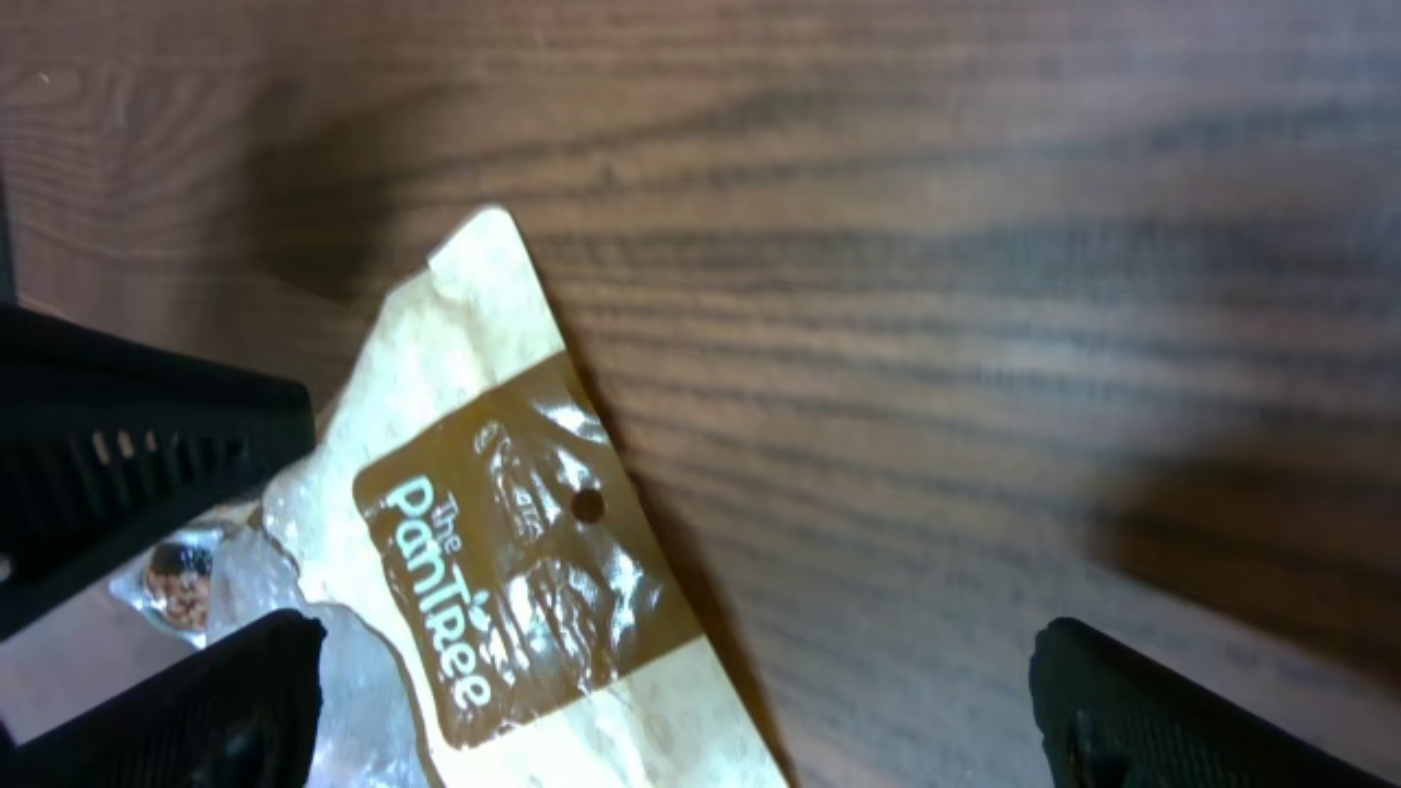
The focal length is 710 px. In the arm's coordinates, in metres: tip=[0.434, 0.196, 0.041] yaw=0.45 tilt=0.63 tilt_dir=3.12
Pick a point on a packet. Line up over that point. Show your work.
Packet: pixel (454, 522)
Where the gripper would land: (831, 543)
Offset right in the image ≈ -0.082 m
Offset up in the image ≈ -0.005 m (measured parallel to the ground, though from here the point appears above the landing spot)
Image right, in the arm's axes = (cos(yaw), sin(yaw)) = (cos(0.45), sin(0.45)) = (0.900, 0.435)
Image up, in the arm's axes = (-sin(yaw), cos(yaw)) = (-0.435, 0.900)
Move = offset right × image right + offset up × image up = -0.082 × (0.900, 0.435) + (-0.005) × (-0.435, 0.900) = (-0.072, -0.040) m
Target = tip + move = (0.434, 0.196) + (-0.072, -0.040) = (0.362, 0.156) m
Distance to move = √((-0.072)² + (-0.040)²) = 0.082 m
Lined up to begin with (within 0.02 m)? 0.082 ≥ 0.02, so no
